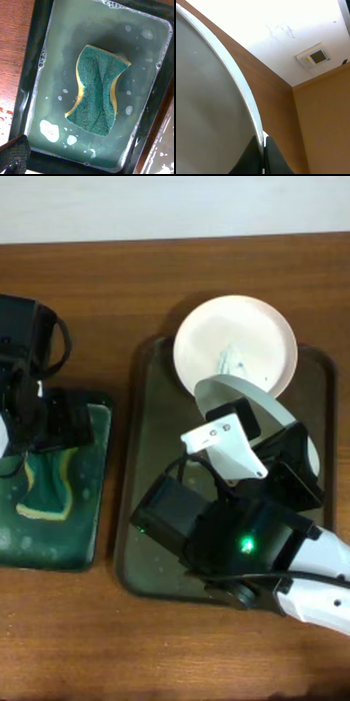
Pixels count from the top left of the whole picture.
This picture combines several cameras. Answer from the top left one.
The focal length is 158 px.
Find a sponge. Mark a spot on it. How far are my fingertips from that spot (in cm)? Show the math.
Where the fingertips would meet: pixel (106, 142), depth ≈ 9.5 cm
Sponge: pixel (98, 89), depth ≈ 21.4 cm
Forward = object depth − fingertip depth = 21.4 − 9.5 = 11.9 cm
Right of the fingertips ≈ -1.2 cm
Down from the fingertips ≈ -3.0 cm
Distance = √(forward² + right² + down²) = √(11.9² + (-1.2)² + (-3.0)²) = 12.3 cm
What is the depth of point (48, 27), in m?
0.23
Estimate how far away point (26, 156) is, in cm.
9.4
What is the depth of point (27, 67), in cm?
21.9
